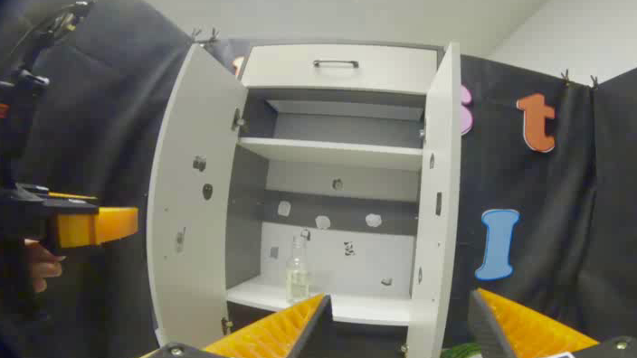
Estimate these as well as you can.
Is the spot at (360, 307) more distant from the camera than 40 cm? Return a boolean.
true
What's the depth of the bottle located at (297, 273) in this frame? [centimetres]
65.8 cm
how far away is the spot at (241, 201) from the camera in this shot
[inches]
30.7 in
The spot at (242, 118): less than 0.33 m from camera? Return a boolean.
false
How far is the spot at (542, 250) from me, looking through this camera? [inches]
33.3 in
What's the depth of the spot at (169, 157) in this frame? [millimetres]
463 mm
